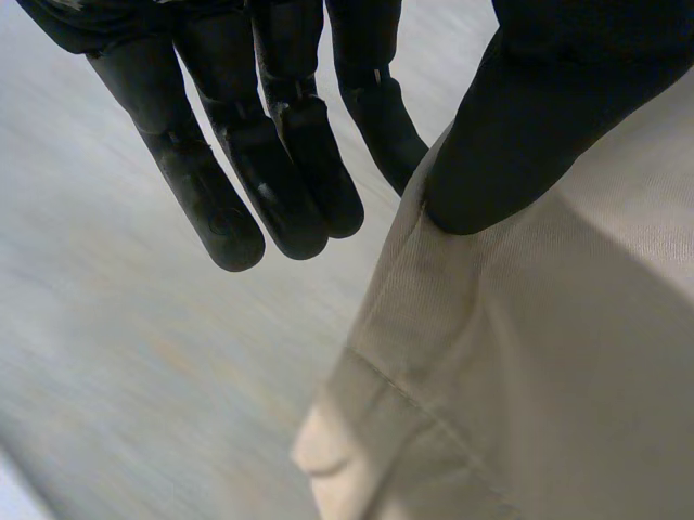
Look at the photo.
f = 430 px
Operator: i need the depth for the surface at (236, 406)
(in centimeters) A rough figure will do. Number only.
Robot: 52
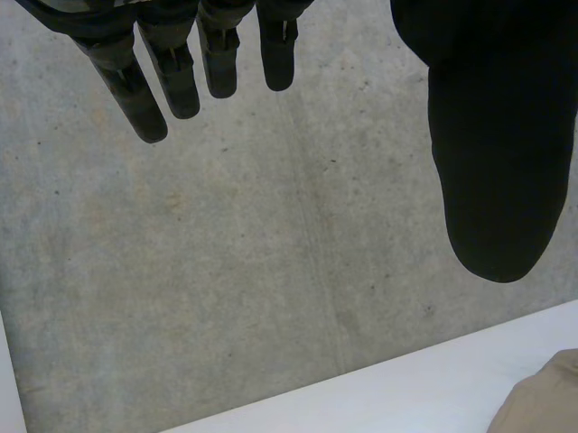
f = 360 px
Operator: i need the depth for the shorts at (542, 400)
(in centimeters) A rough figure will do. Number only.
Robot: 40
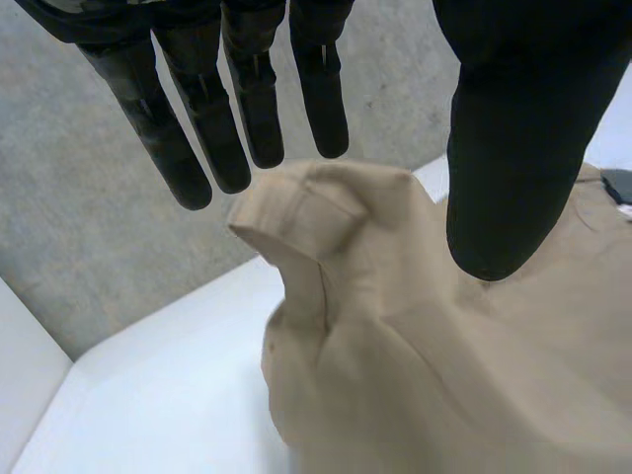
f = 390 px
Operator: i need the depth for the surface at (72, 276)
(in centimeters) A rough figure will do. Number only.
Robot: 63
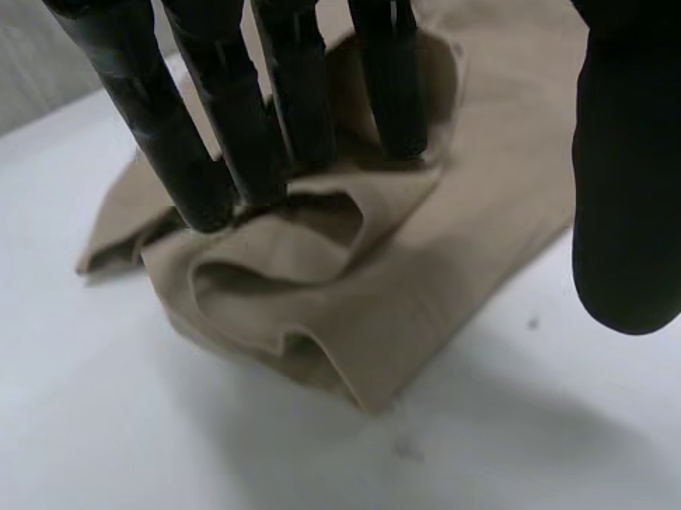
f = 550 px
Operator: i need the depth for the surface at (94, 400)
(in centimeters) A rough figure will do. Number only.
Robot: 31
